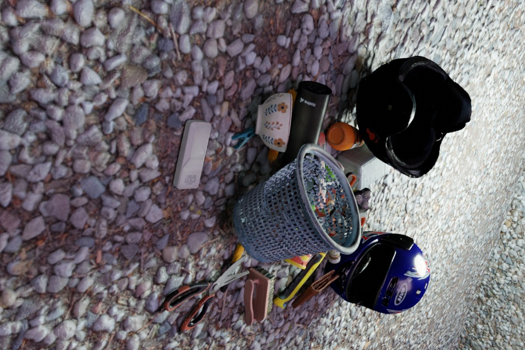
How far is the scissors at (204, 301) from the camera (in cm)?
107.0
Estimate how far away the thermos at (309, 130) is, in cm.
105.8
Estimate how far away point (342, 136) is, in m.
1.192
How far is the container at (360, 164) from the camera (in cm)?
129.3
